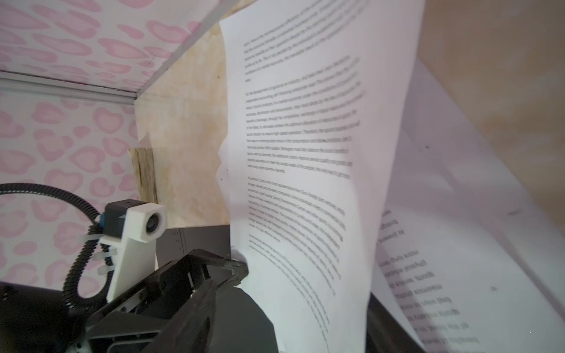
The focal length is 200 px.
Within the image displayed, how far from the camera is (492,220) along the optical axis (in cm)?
9.4

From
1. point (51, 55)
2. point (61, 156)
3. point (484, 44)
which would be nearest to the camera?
point (484, 44)

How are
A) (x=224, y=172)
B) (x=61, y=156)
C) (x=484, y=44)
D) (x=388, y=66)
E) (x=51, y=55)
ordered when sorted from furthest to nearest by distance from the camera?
(x=61, y=156) → (x=51, y=55) → (x=224, y=172) → (x=388, y=66) → (x=484, y=44)

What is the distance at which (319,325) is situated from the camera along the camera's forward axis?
0.173 metres

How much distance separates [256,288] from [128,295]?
0.128m

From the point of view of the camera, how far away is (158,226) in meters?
0.213

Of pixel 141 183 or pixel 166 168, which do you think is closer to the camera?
pixel 166 168

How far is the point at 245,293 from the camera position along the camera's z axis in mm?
254

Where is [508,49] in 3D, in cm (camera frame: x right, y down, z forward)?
(9.9, -5.2, 8.6)

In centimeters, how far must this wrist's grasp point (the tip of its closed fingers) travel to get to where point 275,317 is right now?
15.2

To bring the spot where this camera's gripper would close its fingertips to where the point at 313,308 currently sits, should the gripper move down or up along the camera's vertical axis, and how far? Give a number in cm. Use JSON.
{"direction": "down", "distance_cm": 5.9}

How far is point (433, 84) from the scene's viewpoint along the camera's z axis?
10.4 cm

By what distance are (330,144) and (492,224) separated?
9.5 cm

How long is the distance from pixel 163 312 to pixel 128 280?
0.049 metres

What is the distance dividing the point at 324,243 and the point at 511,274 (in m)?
0.100

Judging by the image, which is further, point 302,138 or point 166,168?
point 166,168

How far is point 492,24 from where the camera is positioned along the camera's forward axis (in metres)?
0.088

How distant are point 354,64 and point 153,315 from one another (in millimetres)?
278

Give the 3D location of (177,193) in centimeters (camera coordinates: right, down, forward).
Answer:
(-20.8, 3.0, 39.7)

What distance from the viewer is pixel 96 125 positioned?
580 millimetres

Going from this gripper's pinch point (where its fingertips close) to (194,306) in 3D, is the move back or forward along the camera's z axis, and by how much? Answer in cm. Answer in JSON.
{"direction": "back", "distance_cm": 2.0}

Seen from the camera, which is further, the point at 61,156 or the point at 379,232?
the point at 61,156

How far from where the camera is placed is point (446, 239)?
0.106 meters

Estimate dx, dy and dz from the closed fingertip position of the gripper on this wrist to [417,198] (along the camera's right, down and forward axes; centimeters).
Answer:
(7.9, -3.9, 2.0)

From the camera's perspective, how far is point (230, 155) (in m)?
0.243

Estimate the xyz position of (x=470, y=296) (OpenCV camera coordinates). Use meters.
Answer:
(0.098, 0.057, 0.102)

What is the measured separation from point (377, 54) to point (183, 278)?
11.30 inches
